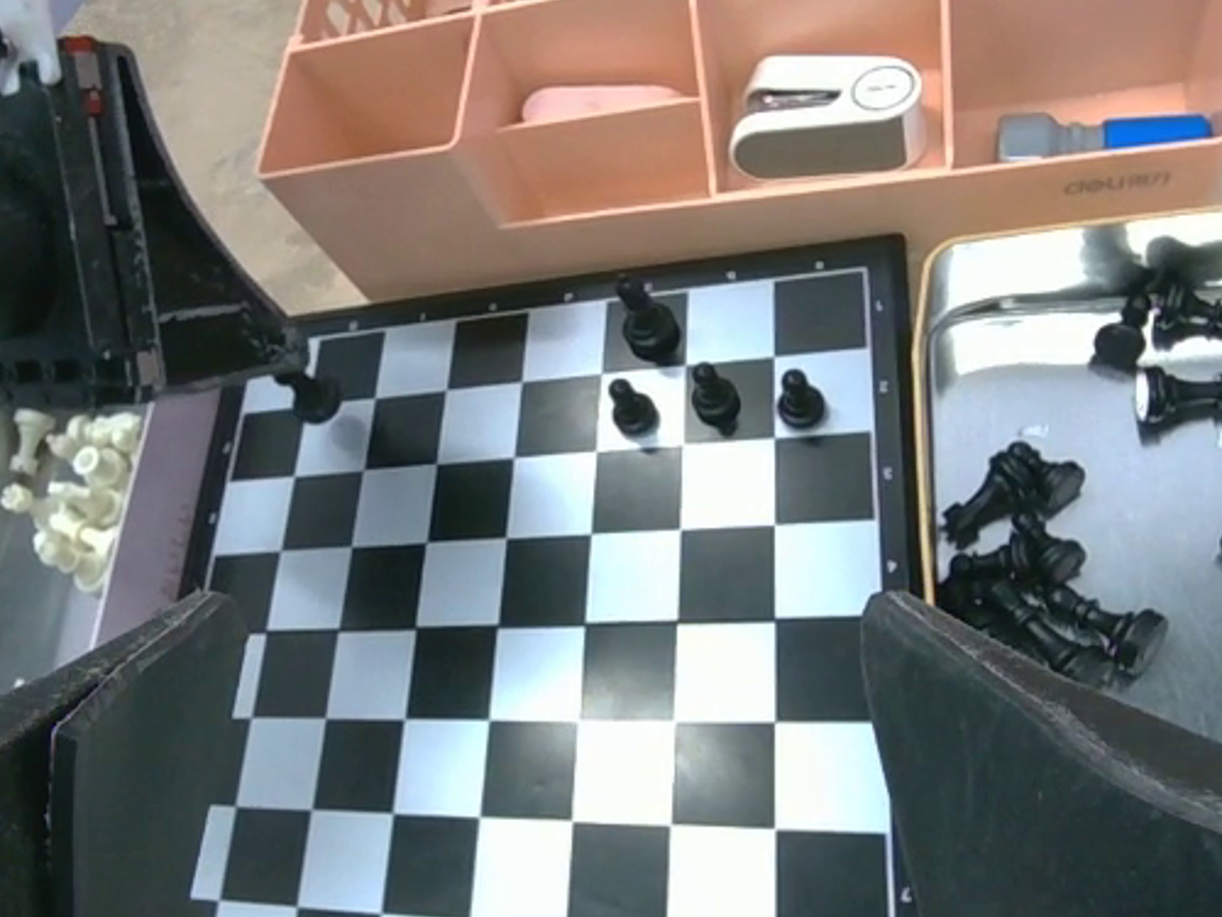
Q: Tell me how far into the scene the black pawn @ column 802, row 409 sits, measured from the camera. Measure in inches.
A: Somewhere near 13.9 inches.
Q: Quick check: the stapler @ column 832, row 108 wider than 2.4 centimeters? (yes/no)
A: yes
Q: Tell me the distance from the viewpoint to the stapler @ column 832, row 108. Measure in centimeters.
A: Around 35.9 centimeters.
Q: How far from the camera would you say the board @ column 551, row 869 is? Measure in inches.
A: It's about 12.9 inches away.
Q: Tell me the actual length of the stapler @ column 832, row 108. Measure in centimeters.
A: My estimate is 6.0 centimeters.
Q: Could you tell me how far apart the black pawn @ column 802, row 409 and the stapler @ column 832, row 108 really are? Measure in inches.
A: ~4.1 inches
